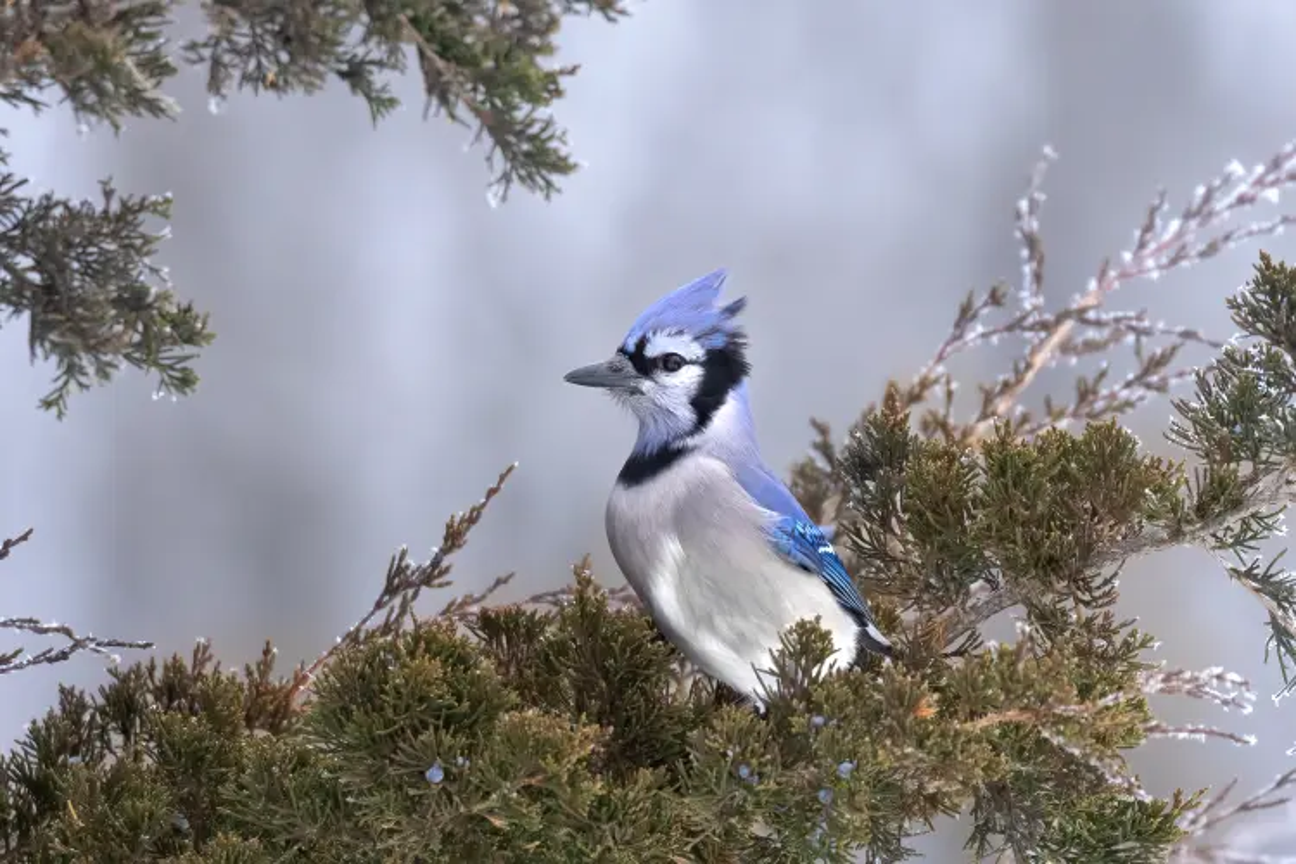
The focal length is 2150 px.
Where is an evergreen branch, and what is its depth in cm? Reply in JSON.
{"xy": [408, 586], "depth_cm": 70.6}
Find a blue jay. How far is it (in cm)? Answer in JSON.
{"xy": [714, 501], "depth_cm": 70.7}
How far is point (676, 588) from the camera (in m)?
0.698
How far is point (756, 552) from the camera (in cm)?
70.0
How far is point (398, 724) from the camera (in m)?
0.589
